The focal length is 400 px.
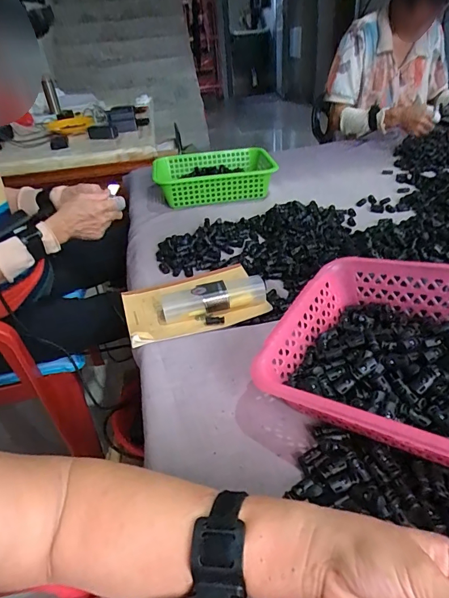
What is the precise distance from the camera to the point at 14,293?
0.754 meters

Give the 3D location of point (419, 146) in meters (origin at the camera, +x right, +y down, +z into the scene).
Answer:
(0.572, -0.449, 1.171)

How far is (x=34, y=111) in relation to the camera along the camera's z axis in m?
2.326

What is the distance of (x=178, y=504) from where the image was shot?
295 mm

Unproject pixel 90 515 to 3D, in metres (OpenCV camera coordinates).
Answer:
(-0.098, 0.159, 0.292)

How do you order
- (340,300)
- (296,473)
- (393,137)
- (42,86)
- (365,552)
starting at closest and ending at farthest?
(365,552), (296,473), (340,300), (393,137), (42,86)

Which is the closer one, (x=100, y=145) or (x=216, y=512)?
(x=216, y=512)

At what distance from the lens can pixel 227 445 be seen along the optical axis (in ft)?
1.318

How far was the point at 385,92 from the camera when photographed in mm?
1310

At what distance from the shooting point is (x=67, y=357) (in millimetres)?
797

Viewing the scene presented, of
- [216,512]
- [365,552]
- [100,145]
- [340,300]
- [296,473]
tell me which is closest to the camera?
[365,552]

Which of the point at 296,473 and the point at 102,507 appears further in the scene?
the point at 296,473

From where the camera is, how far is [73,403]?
2.741 ft

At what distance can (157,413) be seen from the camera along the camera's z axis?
1.419 feet

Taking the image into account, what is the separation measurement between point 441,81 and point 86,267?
4.402 feet

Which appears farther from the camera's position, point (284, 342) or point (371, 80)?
point (371, 80)

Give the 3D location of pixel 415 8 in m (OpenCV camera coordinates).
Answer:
(0.563, -0.855, 1.174)

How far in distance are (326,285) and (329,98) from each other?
3.570ft

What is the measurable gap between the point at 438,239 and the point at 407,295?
0.572 feet

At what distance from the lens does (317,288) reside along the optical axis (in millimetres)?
480

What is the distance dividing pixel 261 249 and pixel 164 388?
37.5cm

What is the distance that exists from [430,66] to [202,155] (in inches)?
34.80

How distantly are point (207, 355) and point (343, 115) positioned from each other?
110.2 centimetres
